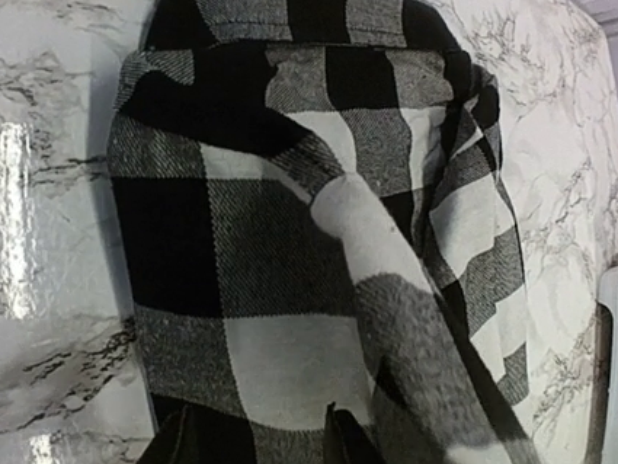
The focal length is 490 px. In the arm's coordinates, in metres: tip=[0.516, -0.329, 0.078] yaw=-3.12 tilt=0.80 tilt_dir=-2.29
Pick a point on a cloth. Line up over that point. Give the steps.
Cloth: pixel (252, 255)
Where the gripper would land: (149, 370)
Error right in the image ≈ 0.024 m
Error up in the image ≈ 0.036 m
Image right, in the arm's axes = (cos(yaw), sin(yaw)) = (cos(-3.12), sin(-3.12)) = (-1.000, -0.022)
Image up, in the arm's axes = (-sin(yaw), cos(yaw)) = (0.022, -1.000)
Move = error right × image right + error up × image up = 0.024 × (-1.000, -0.022) + 0.036 × (0.022, -1.000) = (-0.023, -0.037) m
Goal = tip + move = (0.516, -0.329) + (-0.023, -0.037) = (0.493, -0.366) m
Distance to move = √((-0.023)² + (-0.037)²) = 0.044 m
Lined up already (within 0.02 m)? 0.044 ≥ 0.02, so no
